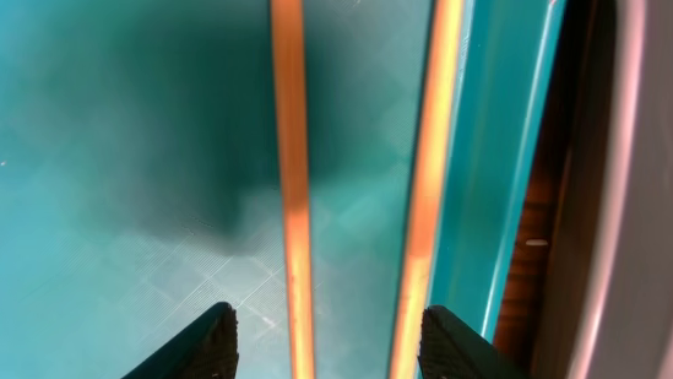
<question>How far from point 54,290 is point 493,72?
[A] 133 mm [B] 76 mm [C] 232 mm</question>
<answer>A</answer>
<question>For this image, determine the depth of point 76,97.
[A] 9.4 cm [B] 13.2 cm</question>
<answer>A</answer>
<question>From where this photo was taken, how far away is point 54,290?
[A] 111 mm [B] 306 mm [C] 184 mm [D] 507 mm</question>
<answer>A</answer>
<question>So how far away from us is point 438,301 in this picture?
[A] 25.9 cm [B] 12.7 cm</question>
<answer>B</answer>
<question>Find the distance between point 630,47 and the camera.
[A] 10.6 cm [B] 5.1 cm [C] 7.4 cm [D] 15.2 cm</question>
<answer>A</answer>
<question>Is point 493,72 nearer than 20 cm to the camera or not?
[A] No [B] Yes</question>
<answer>B</answer>
